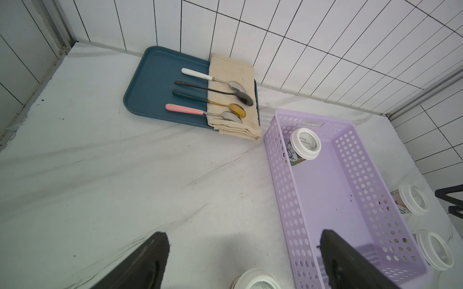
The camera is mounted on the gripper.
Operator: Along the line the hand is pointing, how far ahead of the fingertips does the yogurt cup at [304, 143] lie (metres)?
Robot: around 0.270 m
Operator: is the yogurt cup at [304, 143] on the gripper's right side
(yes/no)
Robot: yes
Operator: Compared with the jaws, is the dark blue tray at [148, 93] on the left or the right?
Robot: left
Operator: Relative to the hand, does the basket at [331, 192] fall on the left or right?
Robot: right
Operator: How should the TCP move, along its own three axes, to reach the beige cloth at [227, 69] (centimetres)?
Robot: left: 3.0 cm / up: 5.9 cm / forward: 44.5 cm
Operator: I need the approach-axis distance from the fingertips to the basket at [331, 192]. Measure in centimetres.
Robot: around 25.8 cm
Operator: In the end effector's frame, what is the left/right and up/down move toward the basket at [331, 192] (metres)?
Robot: right: 0.240 m / down: 0.200 m
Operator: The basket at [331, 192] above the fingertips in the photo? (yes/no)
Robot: yes
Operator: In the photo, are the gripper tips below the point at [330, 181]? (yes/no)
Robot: yes
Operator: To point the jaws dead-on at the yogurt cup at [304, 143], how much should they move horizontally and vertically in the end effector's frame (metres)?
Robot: right: 0.152 m / down: 0.077 m
